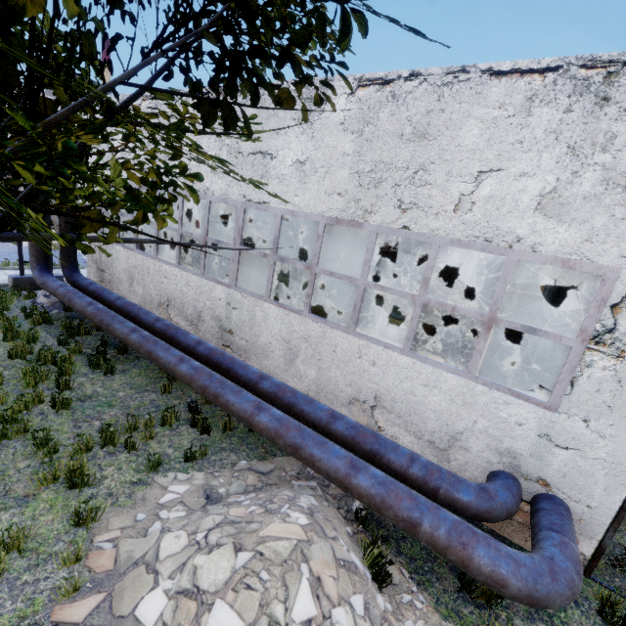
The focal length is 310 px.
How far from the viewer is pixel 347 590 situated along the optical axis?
12.9 feet

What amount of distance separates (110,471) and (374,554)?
4.83 metres

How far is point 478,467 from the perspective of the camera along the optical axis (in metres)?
6.08

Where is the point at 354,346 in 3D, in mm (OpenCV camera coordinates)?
(959, 778, 7219)

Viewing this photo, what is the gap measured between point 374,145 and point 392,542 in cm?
745

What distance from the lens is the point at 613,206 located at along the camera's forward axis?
15.0 ft

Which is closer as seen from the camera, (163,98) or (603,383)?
(163,98)

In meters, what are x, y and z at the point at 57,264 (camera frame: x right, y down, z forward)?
(-14.12, -2.67, 17.28)

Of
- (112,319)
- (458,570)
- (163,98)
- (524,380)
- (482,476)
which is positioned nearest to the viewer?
(163,98)

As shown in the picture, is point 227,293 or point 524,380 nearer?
point 227,293

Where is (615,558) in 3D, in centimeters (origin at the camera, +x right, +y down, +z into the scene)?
(553, 447, 571)

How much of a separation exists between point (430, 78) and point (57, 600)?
9.52 metres

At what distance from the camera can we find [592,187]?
466 centimetres

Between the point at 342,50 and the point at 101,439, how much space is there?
7187mm

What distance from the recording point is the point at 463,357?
15.2 metres

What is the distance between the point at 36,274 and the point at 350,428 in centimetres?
1306

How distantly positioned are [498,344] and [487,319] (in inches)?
442

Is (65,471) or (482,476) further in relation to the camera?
(482,476)

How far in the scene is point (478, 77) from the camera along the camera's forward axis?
5.24 meters

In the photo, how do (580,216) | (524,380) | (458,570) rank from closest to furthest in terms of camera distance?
(580,216) → (458,570) → (524,380)

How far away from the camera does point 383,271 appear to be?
17.3 m

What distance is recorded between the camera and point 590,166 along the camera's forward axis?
4641mm

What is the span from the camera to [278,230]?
8.02m
